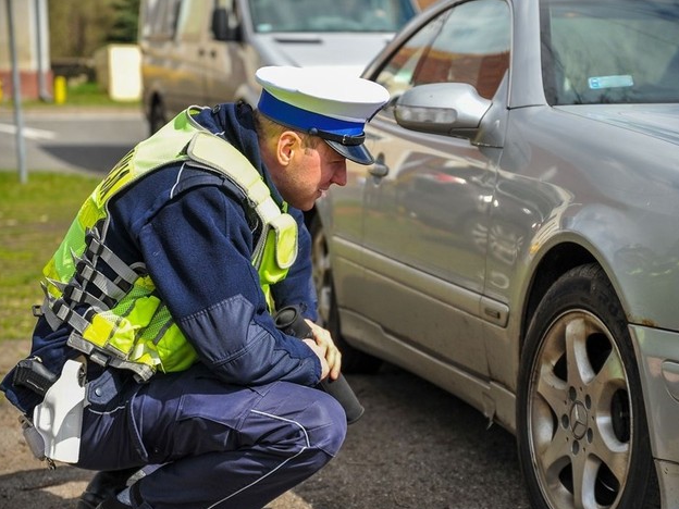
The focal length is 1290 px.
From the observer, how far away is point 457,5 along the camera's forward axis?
4911mm

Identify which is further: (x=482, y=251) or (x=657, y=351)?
(x=482, y=251)

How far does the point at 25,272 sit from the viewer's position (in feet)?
27.0

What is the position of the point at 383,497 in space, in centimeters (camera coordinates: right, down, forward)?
(14, 76, 405)

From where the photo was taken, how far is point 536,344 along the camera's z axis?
11.9 ft

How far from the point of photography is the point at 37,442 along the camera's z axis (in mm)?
3180

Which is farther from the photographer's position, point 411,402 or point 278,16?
point 278,16

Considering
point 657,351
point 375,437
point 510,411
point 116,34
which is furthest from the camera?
point 116,34

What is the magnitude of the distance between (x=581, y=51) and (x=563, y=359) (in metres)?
1.09

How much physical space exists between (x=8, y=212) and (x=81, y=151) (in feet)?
22.4

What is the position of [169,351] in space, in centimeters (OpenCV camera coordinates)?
(-40, 23, 305)

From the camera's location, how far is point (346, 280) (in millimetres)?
5087

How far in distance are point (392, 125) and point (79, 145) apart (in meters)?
14.8

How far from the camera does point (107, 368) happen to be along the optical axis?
313 cm

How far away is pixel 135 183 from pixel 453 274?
1.40 meters

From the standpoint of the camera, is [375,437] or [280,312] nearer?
[280,312]

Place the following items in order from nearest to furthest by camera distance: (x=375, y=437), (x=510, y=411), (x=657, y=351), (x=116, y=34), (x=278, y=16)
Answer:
(x=657, y=351) < (x=510, y=411) < (x=375, y=437) < (x=278, y=16) < (x=116, y=34)

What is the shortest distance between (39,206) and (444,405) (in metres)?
7.36

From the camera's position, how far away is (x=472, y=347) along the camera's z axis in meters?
4.10

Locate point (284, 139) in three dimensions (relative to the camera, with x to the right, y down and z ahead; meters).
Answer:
(-0.13, -0.27, 3.09)

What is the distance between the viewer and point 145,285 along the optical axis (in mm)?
3030

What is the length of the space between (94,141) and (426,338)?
15.9m

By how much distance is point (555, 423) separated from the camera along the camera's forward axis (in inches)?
144
